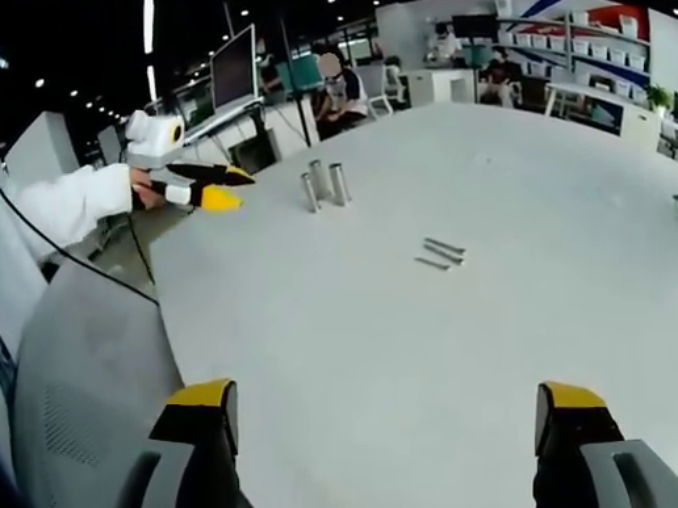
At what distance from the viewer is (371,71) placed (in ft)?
7.952

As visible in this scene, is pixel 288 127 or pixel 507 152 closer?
pixel 507 152

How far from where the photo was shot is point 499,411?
14.9 centimetres

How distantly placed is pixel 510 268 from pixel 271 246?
1.003 ft

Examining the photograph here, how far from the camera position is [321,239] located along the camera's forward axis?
37.0 centimetres

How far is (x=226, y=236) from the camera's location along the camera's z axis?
449mm

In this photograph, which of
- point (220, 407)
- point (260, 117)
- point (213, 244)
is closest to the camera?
point (220, 407)

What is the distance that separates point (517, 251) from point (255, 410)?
30.7 centimetres

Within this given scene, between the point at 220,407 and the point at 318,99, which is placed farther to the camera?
the point at 318,99

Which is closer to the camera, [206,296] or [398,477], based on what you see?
[398,477]

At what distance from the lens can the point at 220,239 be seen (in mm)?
450

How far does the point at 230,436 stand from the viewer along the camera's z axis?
7.9cm

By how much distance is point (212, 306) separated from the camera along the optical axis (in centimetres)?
31.8

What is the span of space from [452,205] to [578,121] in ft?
15.089

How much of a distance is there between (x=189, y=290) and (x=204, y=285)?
2.7 cm

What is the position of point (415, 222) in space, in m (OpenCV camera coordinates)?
(0.099, -0.041, 0.349)

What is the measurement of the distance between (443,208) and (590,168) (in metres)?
0.375

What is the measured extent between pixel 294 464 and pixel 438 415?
111mm

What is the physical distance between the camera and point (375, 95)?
241.2 centimetres

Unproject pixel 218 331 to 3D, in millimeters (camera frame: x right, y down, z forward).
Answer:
(-136, 84, 283)

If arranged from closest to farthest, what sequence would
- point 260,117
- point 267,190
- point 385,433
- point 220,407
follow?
point 220,407
point 385,433
point 267,190
point 260,117

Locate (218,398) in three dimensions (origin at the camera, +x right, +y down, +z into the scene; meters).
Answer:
(-0.047, 0.053, 0.088)

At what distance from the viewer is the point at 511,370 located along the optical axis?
0.170 meters
